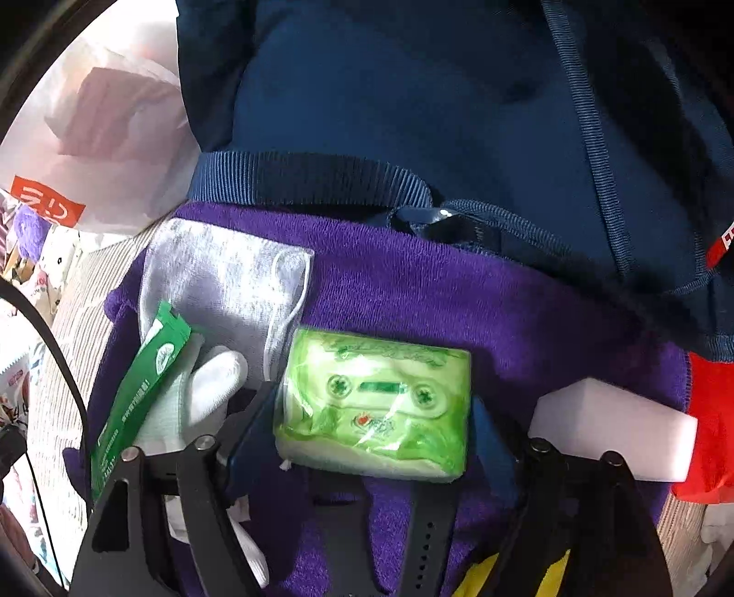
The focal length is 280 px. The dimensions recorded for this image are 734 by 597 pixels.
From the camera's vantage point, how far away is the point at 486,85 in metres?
0.10

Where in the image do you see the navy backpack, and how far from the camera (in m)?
[413, 92], 0.111 m

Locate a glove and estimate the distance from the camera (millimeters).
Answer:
[202,391], 103 millimeters

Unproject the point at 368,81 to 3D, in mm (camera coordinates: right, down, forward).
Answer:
(-2, -121, 112)

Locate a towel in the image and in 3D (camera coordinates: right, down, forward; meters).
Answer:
[413,299], at (0.020, -0.007, 0.135)

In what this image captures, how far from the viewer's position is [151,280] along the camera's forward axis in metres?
0.13

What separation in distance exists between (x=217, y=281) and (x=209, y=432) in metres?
0.08

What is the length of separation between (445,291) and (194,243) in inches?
5.47

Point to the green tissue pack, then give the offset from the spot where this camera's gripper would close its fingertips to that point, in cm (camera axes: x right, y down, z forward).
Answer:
(376, 404), offset (0.1, -0.5, -3.5)

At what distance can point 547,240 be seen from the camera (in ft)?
0.28

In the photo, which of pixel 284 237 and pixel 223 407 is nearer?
pixel 223 407

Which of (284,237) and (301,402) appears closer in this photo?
(301,402)

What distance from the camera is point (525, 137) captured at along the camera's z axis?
0.11m

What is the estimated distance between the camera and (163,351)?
4.21 inches

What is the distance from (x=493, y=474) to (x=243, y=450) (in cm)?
7.8

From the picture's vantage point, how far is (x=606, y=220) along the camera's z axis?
95 mm

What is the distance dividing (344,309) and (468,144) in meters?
0.10

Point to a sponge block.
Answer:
(615,432)

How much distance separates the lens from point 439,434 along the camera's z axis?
89 mm

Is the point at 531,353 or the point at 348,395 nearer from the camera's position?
the point at 348,395

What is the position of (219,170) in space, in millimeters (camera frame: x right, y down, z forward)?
(-75, -69, 110)

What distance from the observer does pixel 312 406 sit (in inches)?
3.80
